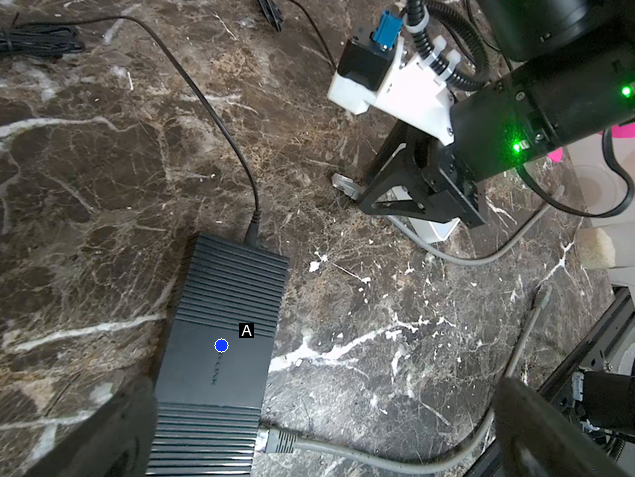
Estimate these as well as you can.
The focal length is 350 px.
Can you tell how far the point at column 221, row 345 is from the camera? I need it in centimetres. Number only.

21.0

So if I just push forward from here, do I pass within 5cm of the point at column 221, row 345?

No

